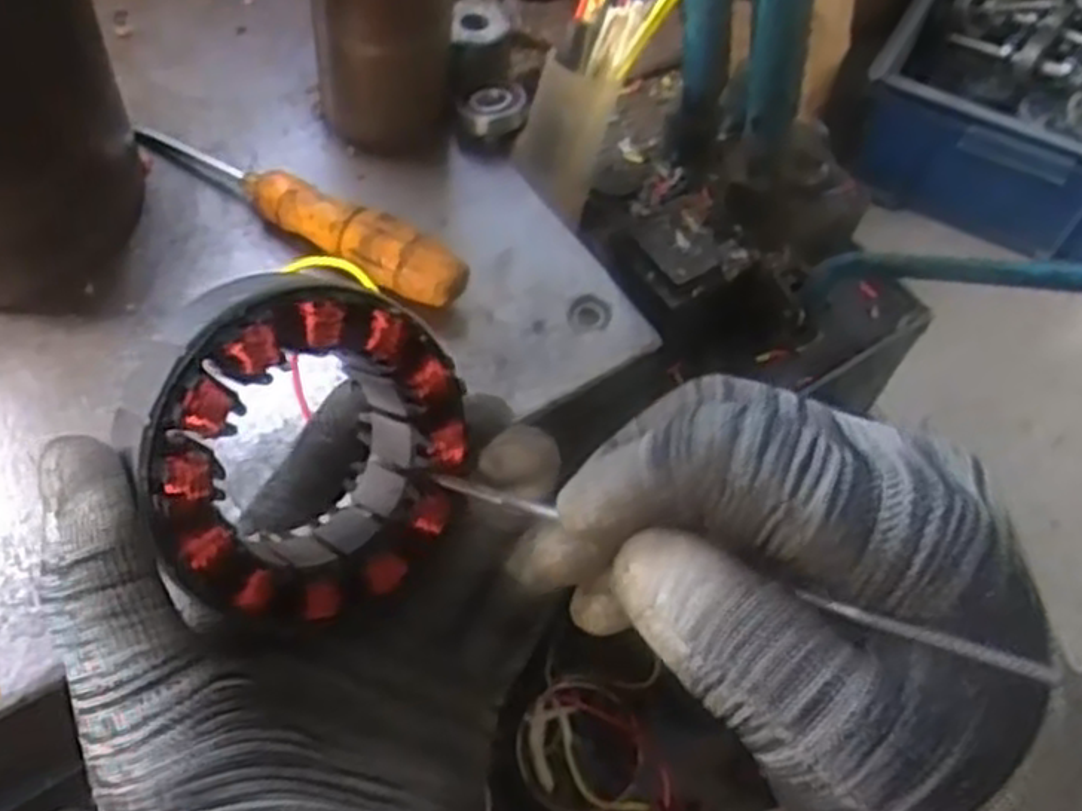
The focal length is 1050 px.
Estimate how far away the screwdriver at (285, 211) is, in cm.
48.0
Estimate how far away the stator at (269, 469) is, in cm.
26.4
